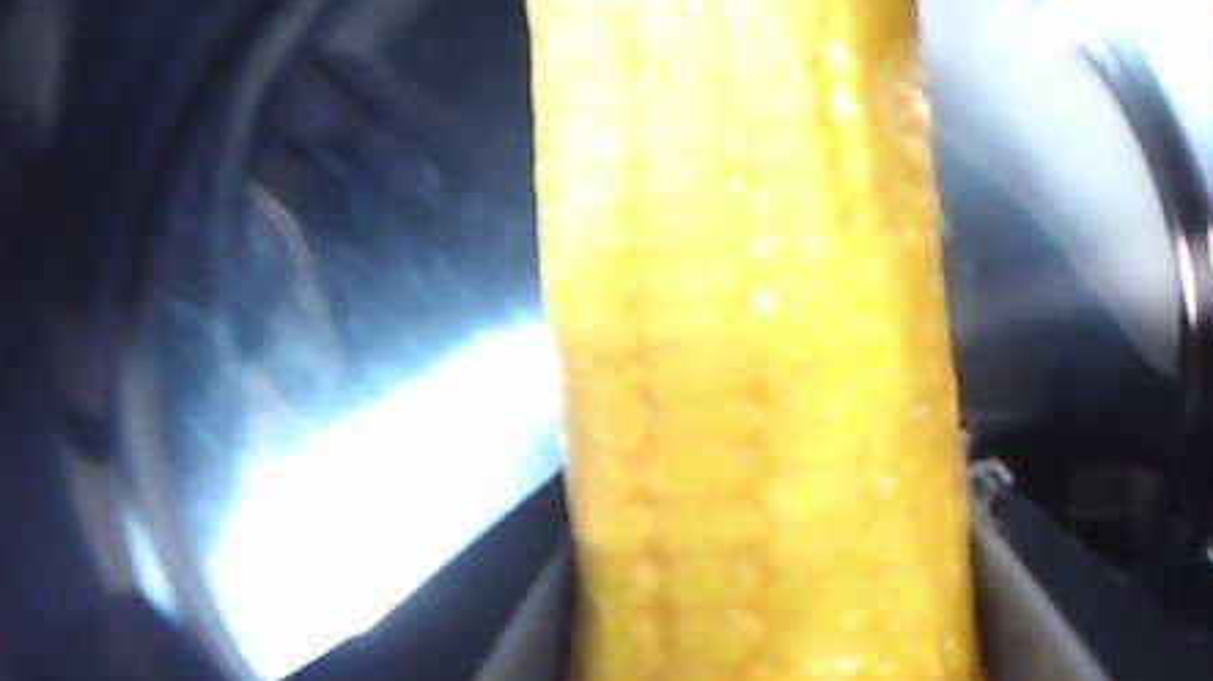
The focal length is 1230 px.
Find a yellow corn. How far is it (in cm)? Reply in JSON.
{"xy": [756, 289], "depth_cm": 10.0}
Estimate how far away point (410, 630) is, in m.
0.091
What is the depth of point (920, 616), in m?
0.100
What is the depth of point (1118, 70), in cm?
16.4
